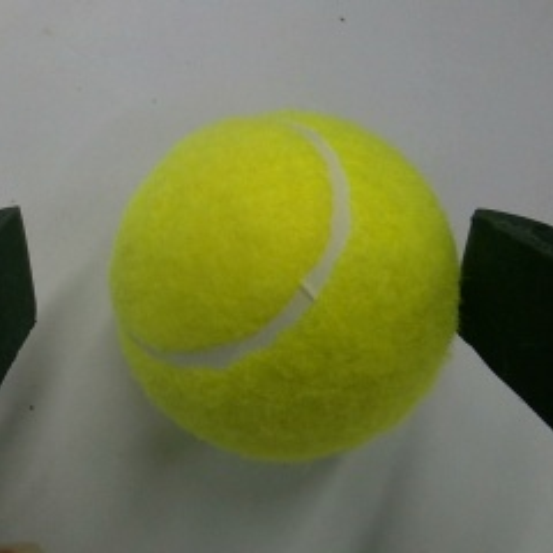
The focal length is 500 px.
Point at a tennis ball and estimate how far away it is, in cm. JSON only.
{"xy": [284, 282], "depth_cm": 7.0}
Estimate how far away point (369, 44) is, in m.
0.181
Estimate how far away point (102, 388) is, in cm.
11.6
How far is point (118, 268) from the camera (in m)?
0.087
